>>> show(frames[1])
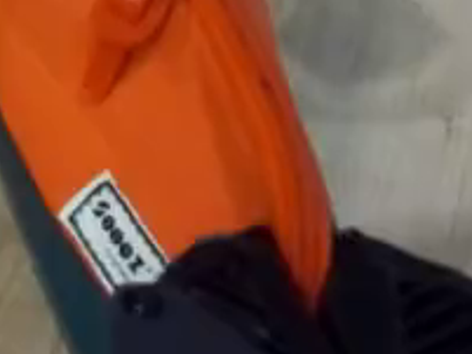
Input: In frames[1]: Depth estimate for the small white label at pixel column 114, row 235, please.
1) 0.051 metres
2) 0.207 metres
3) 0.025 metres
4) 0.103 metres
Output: 2)
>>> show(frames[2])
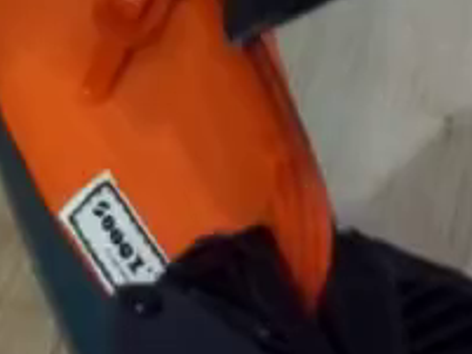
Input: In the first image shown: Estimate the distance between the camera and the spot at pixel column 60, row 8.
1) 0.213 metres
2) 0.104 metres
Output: 1)
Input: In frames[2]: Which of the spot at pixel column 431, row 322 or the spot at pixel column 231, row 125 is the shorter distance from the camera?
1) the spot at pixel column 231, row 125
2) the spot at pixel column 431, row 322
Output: 2)
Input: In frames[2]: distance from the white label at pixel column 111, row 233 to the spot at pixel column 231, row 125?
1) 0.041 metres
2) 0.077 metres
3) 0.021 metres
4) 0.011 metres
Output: 1)
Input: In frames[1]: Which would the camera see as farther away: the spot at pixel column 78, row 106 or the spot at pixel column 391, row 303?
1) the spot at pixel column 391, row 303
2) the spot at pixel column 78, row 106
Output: 2)
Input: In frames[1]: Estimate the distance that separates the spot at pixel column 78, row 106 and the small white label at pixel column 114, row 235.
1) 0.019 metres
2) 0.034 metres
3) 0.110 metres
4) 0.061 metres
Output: 2)
